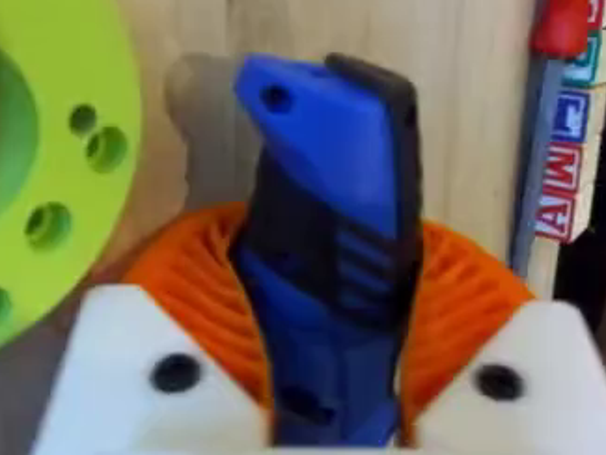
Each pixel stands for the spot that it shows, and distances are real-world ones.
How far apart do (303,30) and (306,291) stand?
0.273 ft

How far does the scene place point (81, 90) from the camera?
131 mm

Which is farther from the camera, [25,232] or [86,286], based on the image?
[86,286]

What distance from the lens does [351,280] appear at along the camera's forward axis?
174 millimetres

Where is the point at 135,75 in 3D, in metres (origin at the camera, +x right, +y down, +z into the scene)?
(-0.034, -0.031, 0.141)

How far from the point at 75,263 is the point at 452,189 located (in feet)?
0.704

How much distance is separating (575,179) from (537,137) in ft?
0.119

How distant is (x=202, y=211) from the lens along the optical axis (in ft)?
0.609

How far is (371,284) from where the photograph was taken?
173mm

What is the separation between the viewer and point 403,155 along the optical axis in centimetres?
16.9

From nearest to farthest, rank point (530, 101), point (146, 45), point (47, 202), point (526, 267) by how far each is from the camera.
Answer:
point (47, 202) → point (146, 45) → point (530, 101) → point (526, 267)

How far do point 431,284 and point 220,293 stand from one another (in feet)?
0.167

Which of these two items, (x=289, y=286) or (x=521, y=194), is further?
(x=521, y=194)

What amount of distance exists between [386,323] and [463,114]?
0.533ft

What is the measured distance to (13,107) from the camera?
0.127 meters

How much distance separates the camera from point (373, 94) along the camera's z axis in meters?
0.165

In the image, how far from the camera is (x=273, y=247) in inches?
6.97

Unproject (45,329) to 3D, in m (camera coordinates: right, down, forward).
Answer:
(-0.060, 0.024, 0.163)

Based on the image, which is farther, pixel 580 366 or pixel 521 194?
pixel 521 194

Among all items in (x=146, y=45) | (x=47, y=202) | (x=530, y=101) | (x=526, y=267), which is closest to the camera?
(x=47, y=202)

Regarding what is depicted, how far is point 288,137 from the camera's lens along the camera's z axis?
16.9 cm

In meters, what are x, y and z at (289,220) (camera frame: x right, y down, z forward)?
(-0.003, -0.002, 0.174)

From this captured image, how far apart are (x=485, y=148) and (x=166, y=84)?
8.15 inches
